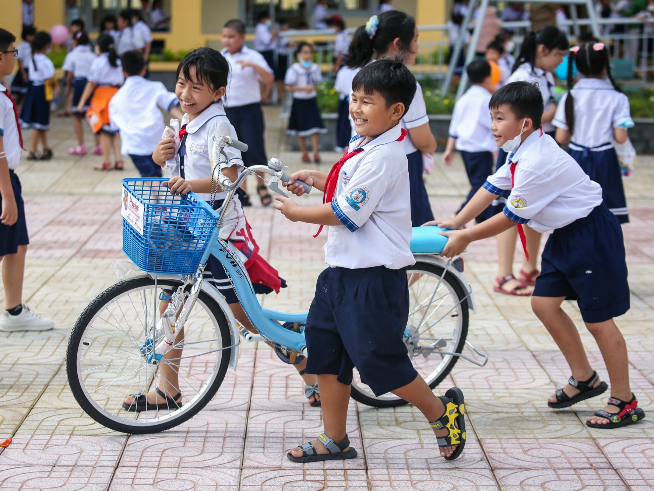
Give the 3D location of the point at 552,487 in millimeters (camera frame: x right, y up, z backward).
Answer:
(873, -937, -6454)

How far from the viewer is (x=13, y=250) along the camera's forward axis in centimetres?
967

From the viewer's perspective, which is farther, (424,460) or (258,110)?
(258,110)

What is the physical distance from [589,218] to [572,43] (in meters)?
19.2

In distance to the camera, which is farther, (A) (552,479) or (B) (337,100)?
(B) (337,100)

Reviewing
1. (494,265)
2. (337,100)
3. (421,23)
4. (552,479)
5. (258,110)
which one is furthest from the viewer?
(421,23)

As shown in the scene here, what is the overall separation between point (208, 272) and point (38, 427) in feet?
3.33

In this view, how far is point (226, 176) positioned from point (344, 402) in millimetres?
1103

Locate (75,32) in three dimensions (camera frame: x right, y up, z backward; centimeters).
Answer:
(-485, 411, -3210)

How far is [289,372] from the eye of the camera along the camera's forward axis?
29.3 ft

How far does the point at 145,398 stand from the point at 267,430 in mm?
628

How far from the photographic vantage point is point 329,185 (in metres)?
6.62

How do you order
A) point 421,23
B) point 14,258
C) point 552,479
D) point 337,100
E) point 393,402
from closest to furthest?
point 552,479, point 393,402, point 14,258, point 337,100, point 421,23

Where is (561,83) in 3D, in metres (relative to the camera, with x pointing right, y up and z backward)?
(3.12, 2.16, -22.23)

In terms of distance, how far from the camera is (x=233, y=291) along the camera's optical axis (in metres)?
7.58

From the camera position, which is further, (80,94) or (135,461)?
(80,94)

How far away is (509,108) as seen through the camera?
7.37 m

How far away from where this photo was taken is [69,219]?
636 inches

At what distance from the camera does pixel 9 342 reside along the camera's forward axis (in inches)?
376

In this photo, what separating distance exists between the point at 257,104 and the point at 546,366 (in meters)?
8.25

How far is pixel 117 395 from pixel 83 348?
0.74 meters

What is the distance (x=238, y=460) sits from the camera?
6.86m

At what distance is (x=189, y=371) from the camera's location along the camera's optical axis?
8.60 meters
